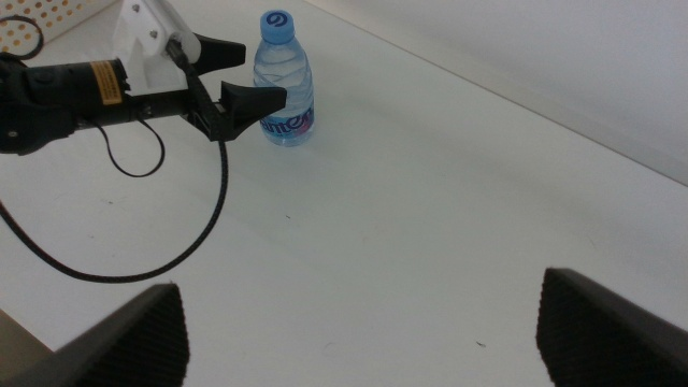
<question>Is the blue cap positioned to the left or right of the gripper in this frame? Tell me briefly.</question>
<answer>It's left for the blue cap.</answer>
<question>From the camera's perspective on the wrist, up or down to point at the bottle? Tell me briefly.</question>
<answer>Shift up.</answer>
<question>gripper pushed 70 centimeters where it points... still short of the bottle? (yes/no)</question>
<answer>No</answer>
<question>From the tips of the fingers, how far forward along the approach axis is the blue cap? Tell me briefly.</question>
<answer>The blue cap: 39.5 centimeters.</answer>
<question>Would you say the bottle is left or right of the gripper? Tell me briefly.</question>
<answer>Left, that's it.</answer>
